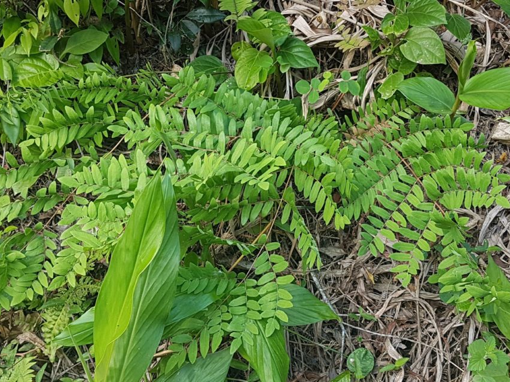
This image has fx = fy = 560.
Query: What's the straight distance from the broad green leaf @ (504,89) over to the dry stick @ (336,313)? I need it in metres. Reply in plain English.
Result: Close to 0.61 m.
